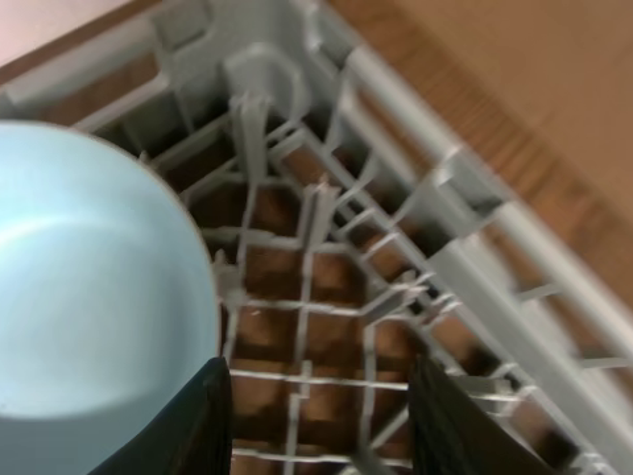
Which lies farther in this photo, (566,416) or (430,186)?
(566,416)

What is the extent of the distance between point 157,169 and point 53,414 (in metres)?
0.15

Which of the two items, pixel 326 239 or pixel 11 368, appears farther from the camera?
pixel 326 239

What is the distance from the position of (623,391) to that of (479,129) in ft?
0.61

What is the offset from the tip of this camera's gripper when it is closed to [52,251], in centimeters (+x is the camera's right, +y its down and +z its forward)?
(-10.8, -2.9, 7.8)

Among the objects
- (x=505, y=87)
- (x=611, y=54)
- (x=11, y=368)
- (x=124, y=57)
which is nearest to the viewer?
(x=11, y=368)

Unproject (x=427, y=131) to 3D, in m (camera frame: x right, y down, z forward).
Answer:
(0.048, -0.046, 0.184)

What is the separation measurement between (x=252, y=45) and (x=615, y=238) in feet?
0.87

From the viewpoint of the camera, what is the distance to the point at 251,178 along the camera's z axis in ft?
0.83

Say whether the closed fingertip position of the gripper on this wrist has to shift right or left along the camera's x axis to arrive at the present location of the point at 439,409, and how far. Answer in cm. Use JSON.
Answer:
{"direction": "right", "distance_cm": 2.1}

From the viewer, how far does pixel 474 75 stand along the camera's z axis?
315 mm

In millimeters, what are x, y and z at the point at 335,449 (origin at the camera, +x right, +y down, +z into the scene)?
(11, 114, 231)

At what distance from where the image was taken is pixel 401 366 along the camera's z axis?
9.78 inches

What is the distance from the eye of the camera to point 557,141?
29.2 cm

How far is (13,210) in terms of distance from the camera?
16.8 centimetres

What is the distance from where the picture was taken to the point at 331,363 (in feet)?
0.81

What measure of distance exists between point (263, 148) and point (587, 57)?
19.4cm

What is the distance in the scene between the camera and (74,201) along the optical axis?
16.9cm

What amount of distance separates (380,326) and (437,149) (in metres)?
0.12

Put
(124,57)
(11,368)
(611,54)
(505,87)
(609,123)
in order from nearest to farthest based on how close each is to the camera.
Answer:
(11,368), (124,57), (611,54), (609,123), (505,87)

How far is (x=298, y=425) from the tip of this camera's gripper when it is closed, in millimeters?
155

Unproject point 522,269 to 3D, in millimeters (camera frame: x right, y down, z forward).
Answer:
(98, 15, 199)

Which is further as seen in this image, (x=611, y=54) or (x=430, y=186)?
(x=611, y=54)

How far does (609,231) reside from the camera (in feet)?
0.94

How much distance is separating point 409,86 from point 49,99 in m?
0.23

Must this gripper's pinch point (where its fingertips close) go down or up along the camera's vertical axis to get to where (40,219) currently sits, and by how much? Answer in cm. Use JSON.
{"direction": "up", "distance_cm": 4.1}

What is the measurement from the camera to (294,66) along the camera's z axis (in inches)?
9.49
